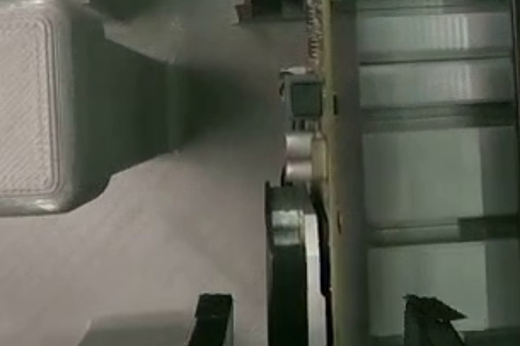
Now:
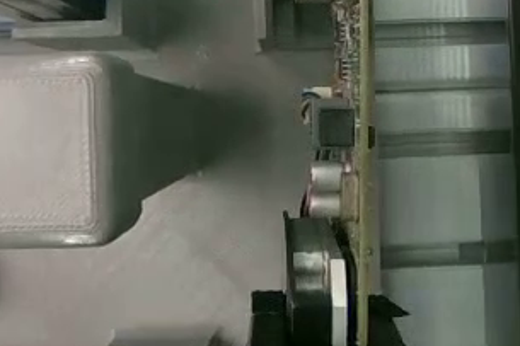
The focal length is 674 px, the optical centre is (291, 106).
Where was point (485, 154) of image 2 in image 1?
[485, 126]
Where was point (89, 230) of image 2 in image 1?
[49, 194]
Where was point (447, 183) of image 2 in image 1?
[445, 157]
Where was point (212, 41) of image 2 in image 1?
[191, 12]
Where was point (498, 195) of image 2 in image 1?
[495, 169]
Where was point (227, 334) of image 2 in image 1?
hidden
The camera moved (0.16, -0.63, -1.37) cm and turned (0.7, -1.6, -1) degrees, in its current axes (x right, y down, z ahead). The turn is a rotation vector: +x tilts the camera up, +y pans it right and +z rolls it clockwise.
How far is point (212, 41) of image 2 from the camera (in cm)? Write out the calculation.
Same point in image 1: (191, 12)
Lens distortion: small
Corrected for the turn = (191, 12) rotated by (-0.7, 1.6, 1) degrees = (212, 19)
Parallax in y = 19 - 41 = -22 px
Pixels from centre = 19 - 106 = -87 px
Depth = (focal length · move down - pixels from centre · move ahead) / parallax = (674 · (-0.63) - (-87) · (-1.37)) / (-22) = (-424.62 - 119.19) / (-22) = -543.81 / (-22) = 24.7 cm
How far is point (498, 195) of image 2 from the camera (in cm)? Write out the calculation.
Same point in image 1: (495, 169)
Lens distortion: small
Corrected for the turn = (495, 169) rotated by (-0.7, 1.6, 1) degrees = (515, 182)
Parallax in x = 515 - 498 = 17 px
Pixels from centre = 515 - 291 = 224 px
Depth = (focal length · move right - pixels from centre · move ahead) / parallax = (674 · 0.16 - 224 · (-1.37)) / 17 = (107.84 - (-306.88)) / 17 = 414.72 / 17 = 24.4 cm
